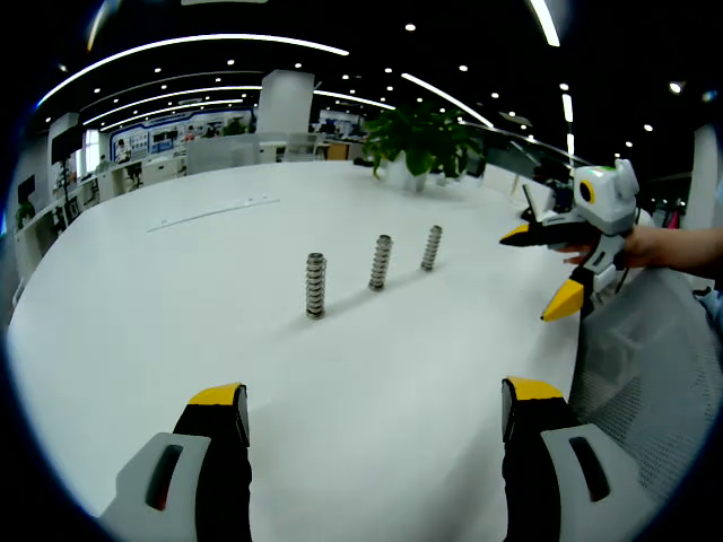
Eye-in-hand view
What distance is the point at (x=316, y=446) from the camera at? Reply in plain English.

From the viewpoint of this photo, the point at (x=316, y=446) is 11.1 cm away.

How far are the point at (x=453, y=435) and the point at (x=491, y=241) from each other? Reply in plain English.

Going straight from the point at (x=453, y=435) to the point at (x=491, y=241) covers 42.5 cm.

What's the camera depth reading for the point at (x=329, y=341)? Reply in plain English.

The camera is separated from the point at (x=329, y=341) by 18.5 cm.

